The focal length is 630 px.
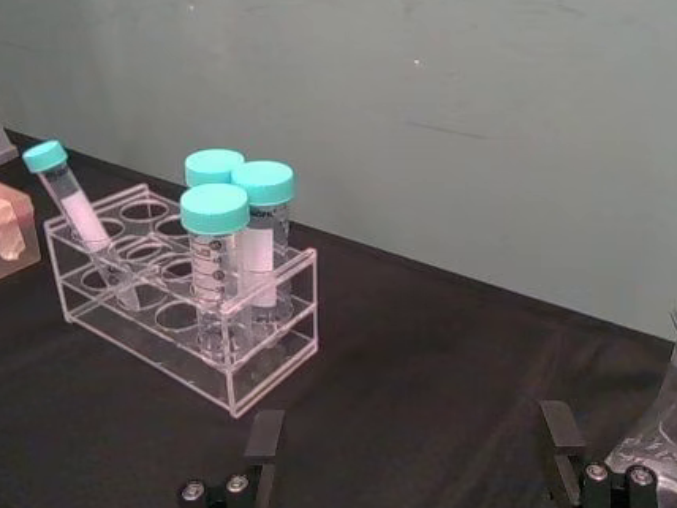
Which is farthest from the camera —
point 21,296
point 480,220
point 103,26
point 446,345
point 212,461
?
point 103,26

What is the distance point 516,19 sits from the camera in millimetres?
715

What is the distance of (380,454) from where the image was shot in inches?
13.37

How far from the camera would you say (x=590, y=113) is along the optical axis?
0.720 meters

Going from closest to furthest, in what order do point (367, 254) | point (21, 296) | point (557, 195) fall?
point (21, 296) → point (367, 254) → point (557, 195)

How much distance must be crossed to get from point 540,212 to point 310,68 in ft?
1.283

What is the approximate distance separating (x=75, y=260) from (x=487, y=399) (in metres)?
0.312

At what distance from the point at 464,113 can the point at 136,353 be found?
1.833 feet

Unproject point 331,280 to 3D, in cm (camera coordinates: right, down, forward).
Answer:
(-0.5, 2.0, 48.1)

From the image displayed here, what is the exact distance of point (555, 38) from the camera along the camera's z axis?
70.1 cm

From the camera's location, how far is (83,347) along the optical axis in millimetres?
411

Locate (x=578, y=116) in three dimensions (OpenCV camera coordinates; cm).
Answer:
(29.3, -16.8, 73.0)

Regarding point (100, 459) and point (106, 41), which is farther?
point (106, 41)

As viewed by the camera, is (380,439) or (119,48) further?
(119,48)

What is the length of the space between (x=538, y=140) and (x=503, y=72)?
0.098 meters

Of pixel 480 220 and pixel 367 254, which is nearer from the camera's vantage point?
pixel 367 254

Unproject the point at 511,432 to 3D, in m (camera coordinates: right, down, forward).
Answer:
(0.098, 0.101, 0.352)

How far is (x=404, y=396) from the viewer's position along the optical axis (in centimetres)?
37.7

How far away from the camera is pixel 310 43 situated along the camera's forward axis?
88.8 centimetres

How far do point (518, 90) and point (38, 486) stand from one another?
653 mm

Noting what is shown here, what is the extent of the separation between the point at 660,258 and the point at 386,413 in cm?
55.9

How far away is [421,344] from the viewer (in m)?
0.419

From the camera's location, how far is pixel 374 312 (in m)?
0.447
